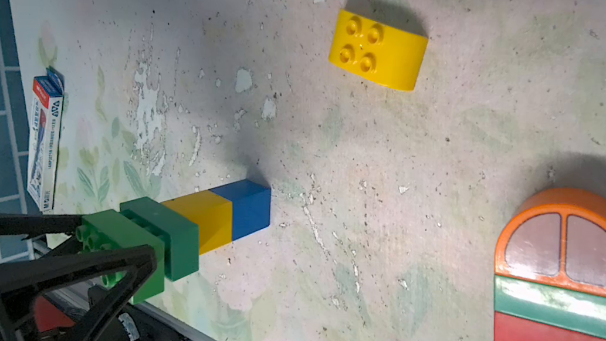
Query: Estimate the actual length of the studded yellow brick located at (375, 51).
Result: Around 5.6 cm long.
Query: What distance is the studded yellow brick located at (375, 51) from the camera at?
Result: That's 23.4 cm.
